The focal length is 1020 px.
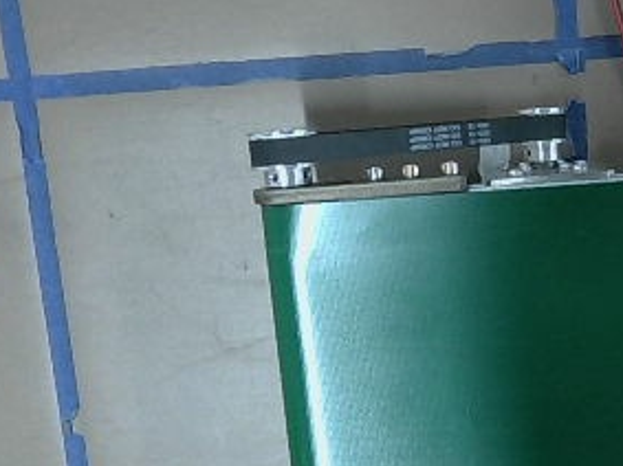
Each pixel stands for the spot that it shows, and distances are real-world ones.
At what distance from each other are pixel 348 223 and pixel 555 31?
0.131 m

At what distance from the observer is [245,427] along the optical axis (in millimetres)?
481

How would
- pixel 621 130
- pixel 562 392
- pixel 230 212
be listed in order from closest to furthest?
pixel 562 392 → pixel 621 130 → pixel 230 212

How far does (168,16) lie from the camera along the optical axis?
1.502 feet

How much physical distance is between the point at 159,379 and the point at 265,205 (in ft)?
0.428

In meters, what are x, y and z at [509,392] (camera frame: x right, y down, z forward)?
(0.076, 0.061, 0.385)

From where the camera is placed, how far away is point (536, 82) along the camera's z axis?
437mm

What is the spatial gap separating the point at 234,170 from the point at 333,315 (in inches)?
3.99

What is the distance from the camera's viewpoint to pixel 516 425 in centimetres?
38.7

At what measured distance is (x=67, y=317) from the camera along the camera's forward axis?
486mm

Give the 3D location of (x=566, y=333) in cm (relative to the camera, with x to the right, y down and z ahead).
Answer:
(9.7, 3.8, 37.9)

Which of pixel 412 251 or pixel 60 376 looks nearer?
pixel 412 251

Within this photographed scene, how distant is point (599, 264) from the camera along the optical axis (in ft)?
1.224

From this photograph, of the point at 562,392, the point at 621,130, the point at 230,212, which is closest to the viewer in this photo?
the point at 562,392

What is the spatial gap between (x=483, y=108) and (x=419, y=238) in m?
0.089

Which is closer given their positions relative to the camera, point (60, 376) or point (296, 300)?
point (296, 300)

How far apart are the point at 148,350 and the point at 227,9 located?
157mm

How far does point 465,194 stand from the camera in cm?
37.8

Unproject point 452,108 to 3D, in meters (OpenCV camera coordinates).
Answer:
(0.061, -0.054, 0.444)

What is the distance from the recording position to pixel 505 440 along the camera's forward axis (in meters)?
0.388

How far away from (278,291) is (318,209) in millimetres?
36

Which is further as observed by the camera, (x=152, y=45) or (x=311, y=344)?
(x=152, y=45)

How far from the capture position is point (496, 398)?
38.6cm
